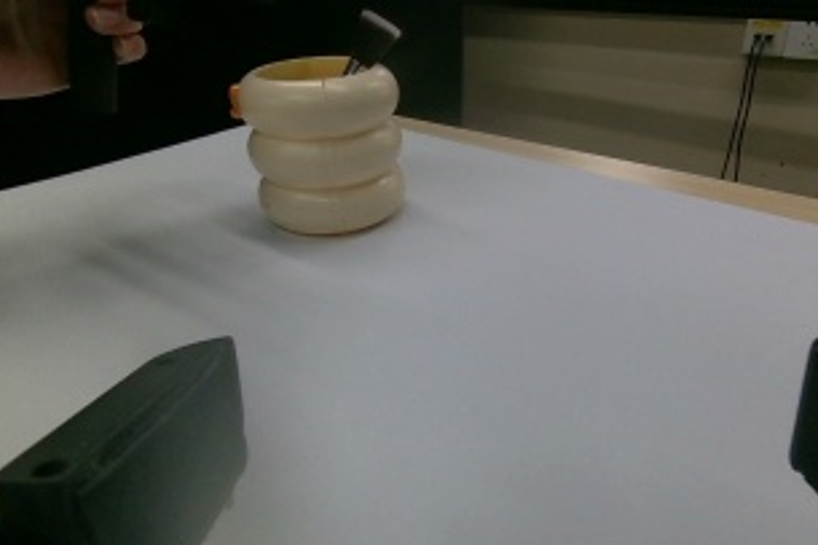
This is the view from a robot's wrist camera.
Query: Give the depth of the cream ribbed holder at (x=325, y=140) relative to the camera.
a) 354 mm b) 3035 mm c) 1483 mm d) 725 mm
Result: a)
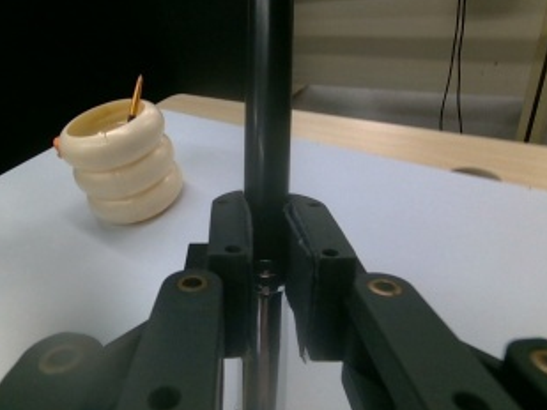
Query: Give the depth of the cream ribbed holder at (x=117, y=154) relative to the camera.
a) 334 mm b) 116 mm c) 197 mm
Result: a)
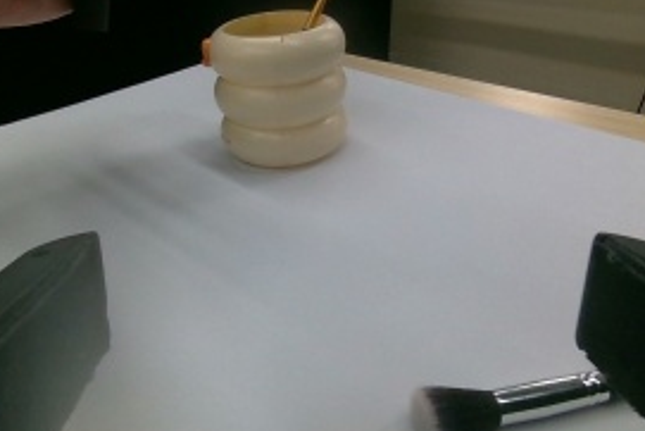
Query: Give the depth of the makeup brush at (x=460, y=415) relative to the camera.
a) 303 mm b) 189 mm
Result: b)
